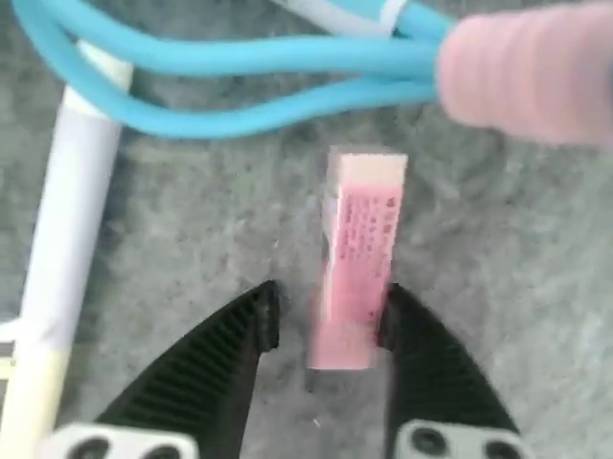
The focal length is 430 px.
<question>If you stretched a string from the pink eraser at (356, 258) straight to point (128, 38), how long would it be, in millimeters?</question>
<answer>Around 72 mm.</answer>
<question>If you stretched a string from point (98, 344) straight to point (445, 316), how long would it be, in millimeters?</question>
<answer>Around 102 mm.</answer>
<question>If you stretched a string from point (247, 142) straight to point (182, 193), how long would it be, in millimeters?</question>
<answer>Around 21 mm.</answer>
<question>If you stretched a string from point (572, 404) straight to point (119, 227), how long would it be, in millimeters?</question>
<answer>Around 167 mm.</answer>
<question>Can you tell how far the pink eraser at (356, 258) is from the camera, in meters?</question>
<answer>Roughly 0.113 m.</answer>
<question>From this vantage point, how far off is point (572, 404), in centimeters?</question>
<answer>That's 16.1 cm.</answer>
